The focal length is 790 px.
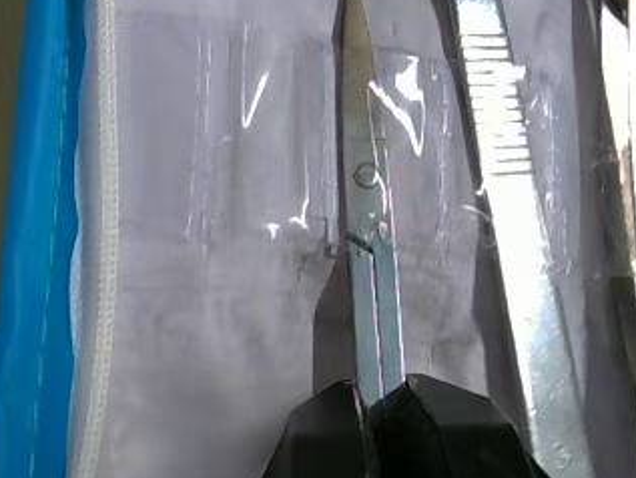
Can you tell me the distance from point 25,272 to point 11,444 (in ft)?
0.075

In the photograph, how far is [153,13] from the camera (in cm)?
12.6

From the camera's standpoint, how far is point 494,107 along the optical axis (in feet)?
0.417

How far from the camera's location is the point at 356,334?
110 millimetres

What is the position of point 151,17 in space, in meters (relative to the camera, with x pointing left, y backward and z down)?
(0.026, -0.126, -0.034)

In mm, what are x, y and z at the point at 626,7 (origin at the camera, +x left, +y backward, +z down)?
(-50, -133, -37)

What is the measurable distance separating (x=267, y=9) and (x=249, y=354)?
0.055 metres

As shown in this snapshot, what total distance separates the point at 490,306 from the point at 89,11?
7.2cm

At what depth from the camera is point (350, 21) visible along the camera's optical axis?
127mm

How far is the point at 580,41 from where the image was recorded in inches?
5.19

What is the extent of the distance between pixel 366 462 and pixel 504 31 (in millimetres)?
84

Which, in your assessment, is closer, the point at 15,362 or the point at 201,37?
the point at 15,362

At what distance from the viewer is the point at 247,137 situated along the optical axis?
122 millimetres

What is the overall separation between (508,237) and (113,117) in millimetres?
61

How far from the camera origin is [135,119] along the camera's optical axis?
0.399 ft

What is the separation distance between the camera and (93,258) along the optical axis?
0.105 metres

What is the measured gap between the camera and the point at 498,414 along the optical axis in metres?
0.079

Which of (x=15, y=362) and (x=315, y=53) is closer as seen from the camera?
(x=15, y=362)

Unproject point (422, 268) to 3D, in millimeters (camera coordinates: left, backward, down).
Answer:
(-16, -119, 5)

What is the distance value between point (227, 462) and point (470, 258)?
0.156 feet
